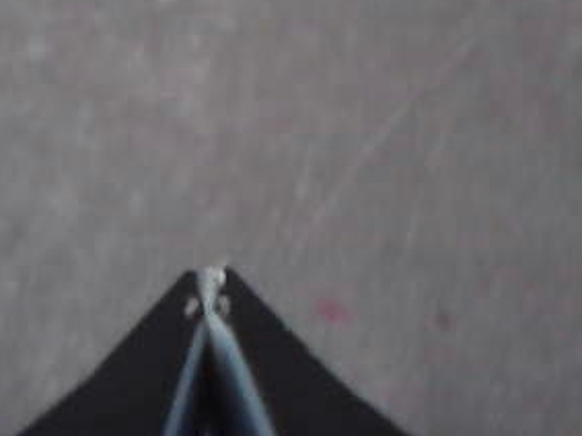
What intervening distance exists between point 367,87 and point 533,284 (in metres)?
0.14

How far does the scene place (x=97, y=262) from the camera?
34.9 cm

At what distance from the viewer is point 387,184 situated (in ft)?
1.24

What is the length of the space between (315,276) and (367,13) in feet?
0.65

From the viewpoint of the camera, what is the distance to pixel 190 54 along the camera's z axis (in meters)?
0.46

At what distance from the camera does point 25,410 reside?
0.979ft

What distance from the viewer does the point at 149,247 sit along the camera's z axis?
35.4 centimetres

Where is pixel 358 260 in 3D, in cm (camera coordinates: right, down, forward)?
(2.5, 1.5, 34.6)

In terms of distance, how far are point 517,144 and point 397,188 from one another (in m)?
0.06

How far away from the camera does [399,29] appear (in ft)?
1.55

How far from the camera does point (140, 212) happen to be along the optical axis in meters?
0.37

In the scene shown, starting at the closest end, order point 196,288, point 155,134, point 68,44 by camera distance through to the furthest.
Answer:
point 196,288 → point 155,134 → point 68,44

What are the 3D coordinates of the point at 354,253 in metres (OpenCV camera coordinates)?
(0.023, 0.013, 0.348)

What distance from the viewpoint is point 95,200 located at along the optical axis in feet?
1.23

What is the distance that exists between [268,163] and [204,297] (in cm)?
27.4

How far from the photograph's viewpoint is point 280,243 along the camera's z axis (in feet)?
1.16

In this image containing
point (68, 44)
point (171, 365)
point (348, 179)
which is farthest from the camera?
point (68, 44)

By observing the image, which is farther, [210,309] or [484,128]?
[484,128]

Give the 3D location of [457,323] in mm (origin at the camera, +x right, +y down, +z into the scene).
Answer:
(55, 35, 322)

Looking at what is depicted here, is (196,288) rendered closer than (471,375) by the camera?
Yes

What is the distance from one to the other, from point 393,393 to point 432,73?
0.19 metres

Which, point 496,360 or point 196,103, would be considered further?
point 196,103

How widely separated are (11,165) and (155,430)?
12.98 inches
